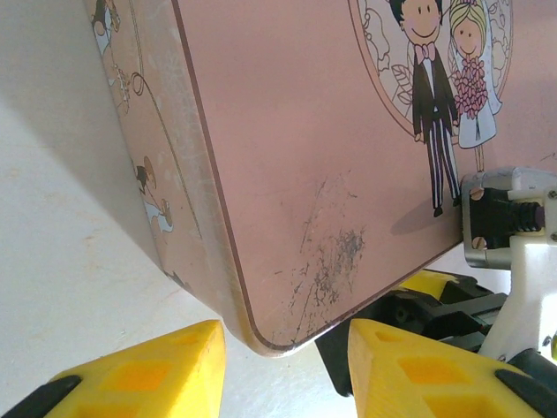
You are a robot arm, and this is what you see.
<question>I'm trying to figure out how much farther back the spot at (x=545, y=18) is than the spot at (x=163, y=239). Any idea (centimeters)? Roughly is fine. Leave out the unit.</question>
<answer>5</answer>
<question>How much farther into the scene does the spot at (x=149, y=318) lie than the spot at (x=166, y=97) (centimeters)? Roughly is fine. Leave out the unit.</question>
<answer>7</answer>
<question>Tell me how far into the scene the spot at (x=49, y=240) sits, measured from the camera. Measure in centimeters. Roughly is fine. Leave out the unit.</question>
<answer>14</answer>
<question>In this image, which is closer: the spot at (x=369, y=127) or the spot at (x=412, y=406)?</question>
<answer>spot at (x=412, y=406)</answer>
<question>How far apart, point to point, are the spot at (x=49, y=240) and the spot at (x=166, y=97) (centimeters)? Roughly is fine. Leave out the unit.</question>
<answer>8</answer>
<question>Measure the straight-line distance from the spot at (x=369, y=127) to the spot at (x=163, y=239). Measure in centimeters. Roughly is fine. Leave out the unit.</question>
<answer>9</answer>
